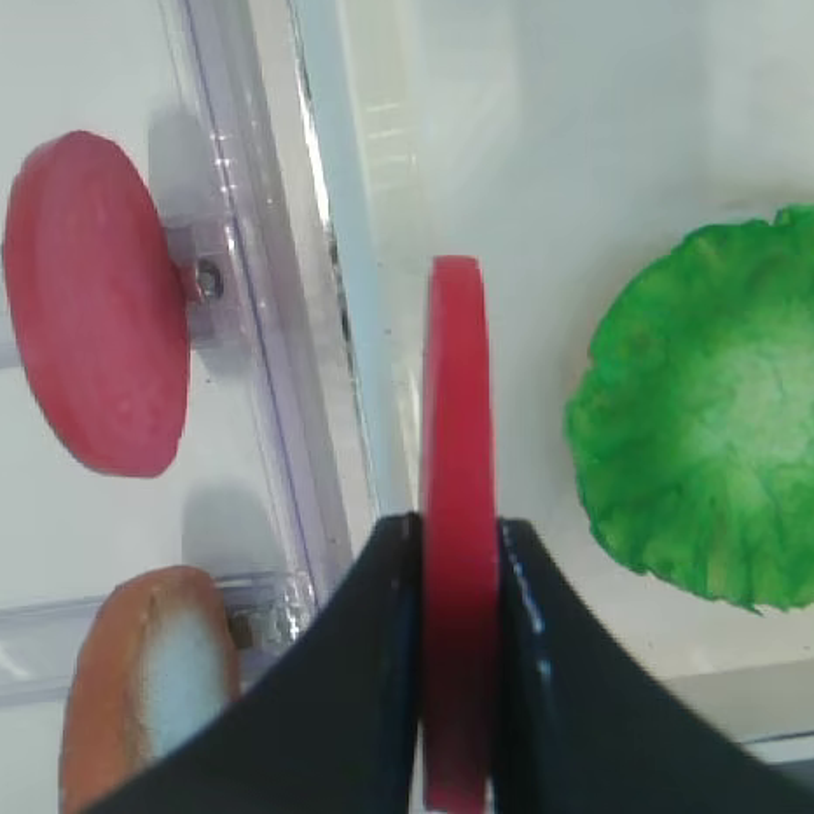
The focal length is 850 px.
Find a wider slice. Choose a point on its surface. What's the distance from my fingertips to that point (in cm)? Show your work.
Where the fingertips would meet: pixel (456, 553), depth: about 12.1 cm
Wider slice: pixel (91, 276), depth: about 17.9 cm
Ahead = object depth - fingertip depth = 17.9 - 12.1 = 5.8 cm
Right of the fingertips: about -7.6 cm
Down from the fingertips: about -4.4 cm
Total distance = sqrt(ahead^2 + right^2 + down^2) = sqrt(5.8^2 + (-7.6)^2 + (-4.4)^2) = 10.5 cm
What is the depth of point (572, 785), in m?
0.060
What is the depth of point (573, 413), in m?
0.239
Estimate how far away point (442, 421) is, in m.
0.102
